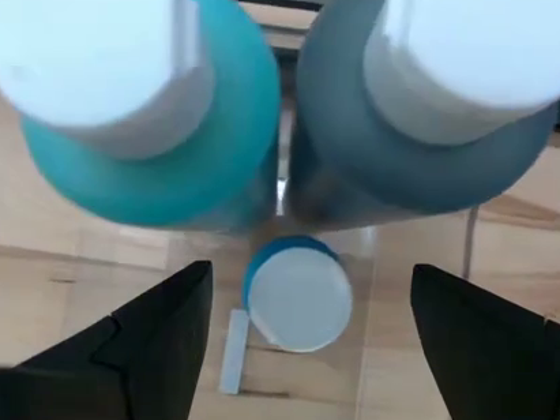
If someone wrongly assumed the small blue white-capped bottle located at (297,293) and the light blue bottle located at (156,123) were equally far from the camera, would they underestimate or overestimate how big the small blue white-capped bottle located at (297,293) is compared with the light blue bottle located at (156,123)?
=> underestimate
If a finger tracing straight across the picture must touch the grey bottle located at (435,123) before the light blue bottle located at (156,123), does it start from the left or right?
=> right
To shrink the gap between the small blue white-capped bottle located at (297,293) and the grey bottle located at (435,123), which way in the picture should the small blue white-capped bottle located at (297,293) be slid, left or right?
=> right
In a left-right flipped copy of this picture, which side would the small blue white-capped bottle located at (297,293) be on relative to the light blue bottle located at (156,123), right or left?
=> left
